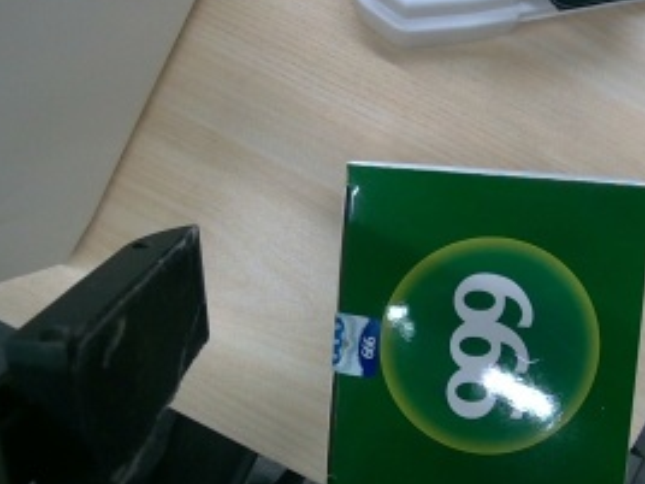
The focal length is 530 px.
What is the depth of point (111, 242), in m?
0.21
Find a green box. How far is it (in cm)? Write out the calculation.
Position in the image: (492, 273)
Edges: (335, 327), (637, 353)
Span in pixels = √((637 - 335)² + (353 - 327)²) = 303 px
True span ≈ 7.5 cm
Depth = focal length × true span / span in pixels = 530 × 7.5 / 303 = 13.1 cm
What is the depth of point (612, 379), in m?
0.13
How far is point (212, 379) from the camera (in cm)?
21.1
